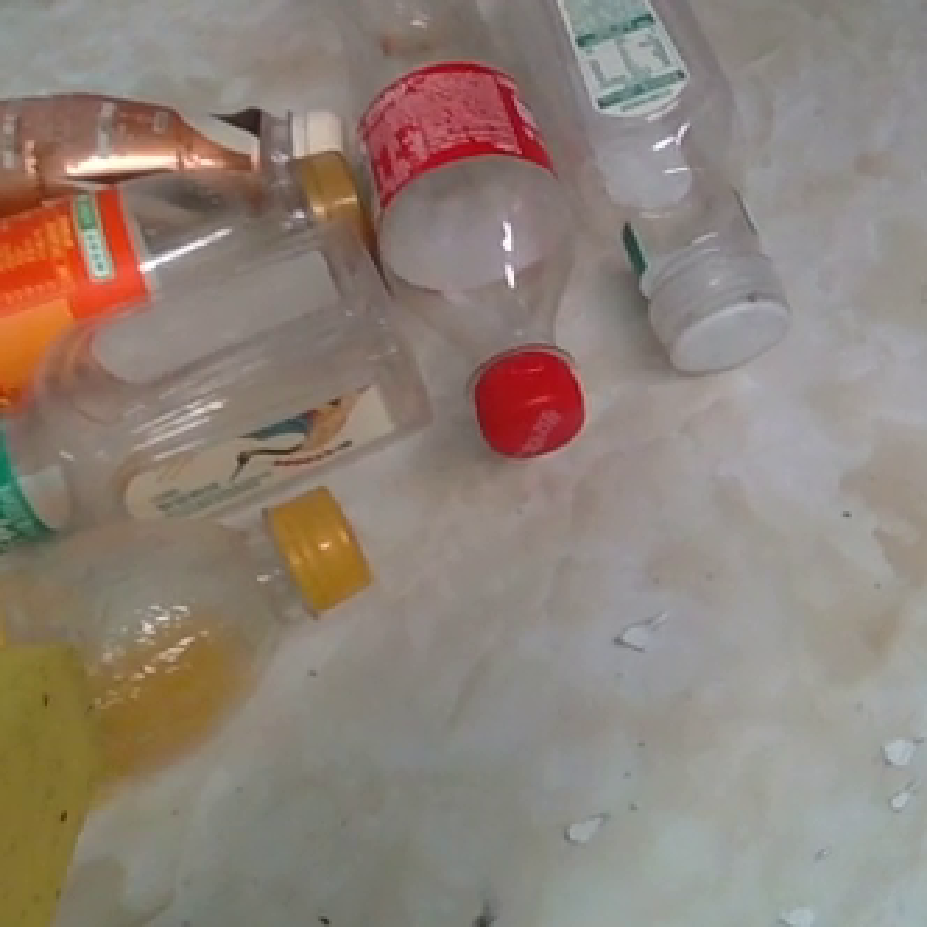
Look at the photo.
Which half of the photo could be discarded by mistake without losing the copper-coloured bottle near [57, 143], left or right?
right
To check whether a tray fits between them, you run a ruler from the copper-coloured bottle near [57, 143] toward the white-capped bottle near [629, 73]. Which way in the picture does it point, left or right?
right
Listing them right to left as the camera sees them, which should I name first, the red-capped bottle near [462, 185] or the orange-label bottle near [15, 283]?
the red-capped bottle
From the camera, which is not to the right of the other, the orange-tinted bottle near [168, 632] or the red-capped bottle near [462, 185]?
the orange-tinted bottle
